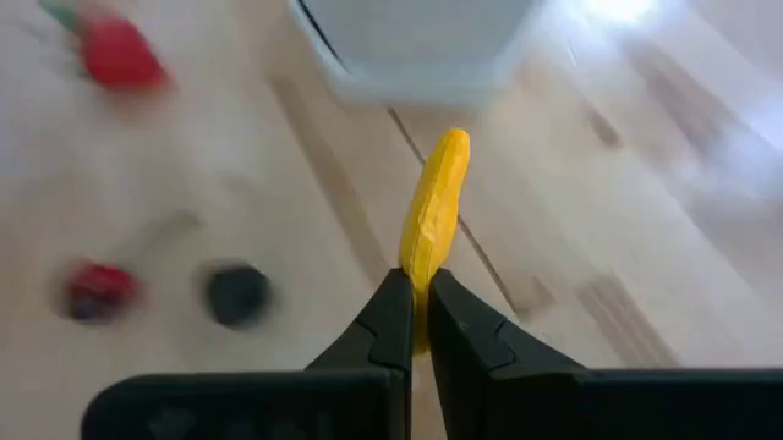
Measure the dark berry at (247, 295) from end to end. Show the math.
True size ≈ 2.4 cm
Endpoints: (204, 295), (272, 295)
Size in the image = 272 - 204 = 68 px
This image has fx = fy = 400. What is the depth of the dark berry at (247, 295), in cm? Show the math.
Distance = focal length × true size / size in the image = 400 × 2.4 / 68 = 14.1 cm
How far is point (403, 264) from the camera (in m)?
0.10
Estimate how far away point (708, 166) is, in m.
0.18
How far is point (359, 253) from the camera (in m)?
0.16
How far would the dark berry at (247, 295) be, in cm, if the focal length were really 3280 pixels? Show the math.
Distance = focal length × true size / size in the image = 3280 × 2.4 / 68 = 115.8 cm
